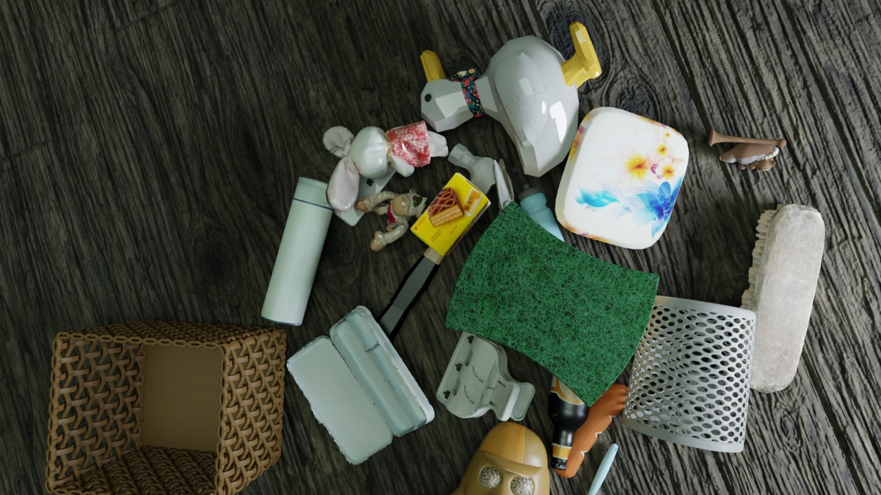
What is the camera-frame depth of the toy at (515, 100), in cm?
92.2
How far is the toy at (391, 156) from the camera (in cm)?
96.1
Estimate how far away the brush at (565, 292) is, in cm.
87.2
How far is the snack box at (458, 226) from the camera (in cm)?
91.4
